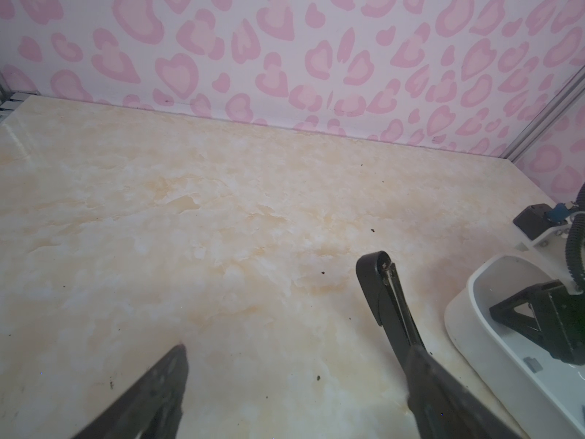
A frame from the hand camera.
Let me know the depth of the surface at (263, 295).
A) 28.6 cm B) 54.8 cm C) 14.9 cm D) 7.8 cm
A
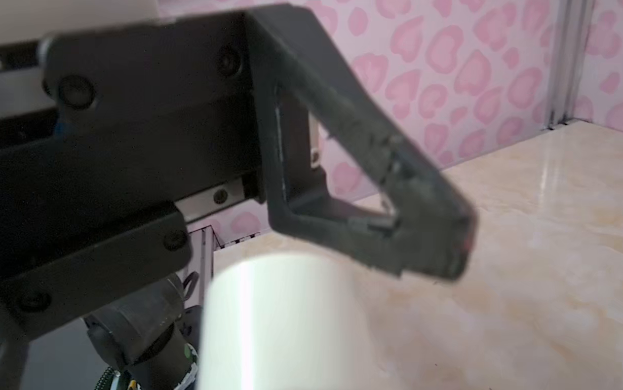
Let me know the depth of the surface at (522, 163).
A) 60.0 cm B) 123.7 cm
A
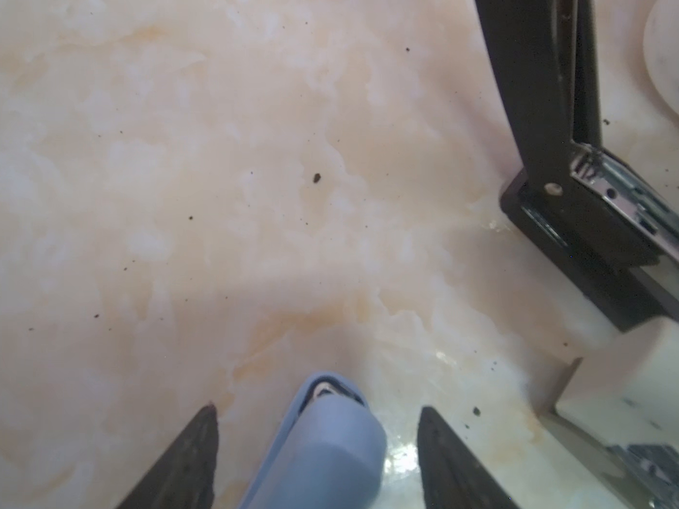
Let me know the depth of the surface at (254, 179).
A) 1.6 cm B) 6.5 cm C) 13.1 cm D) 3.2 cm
C
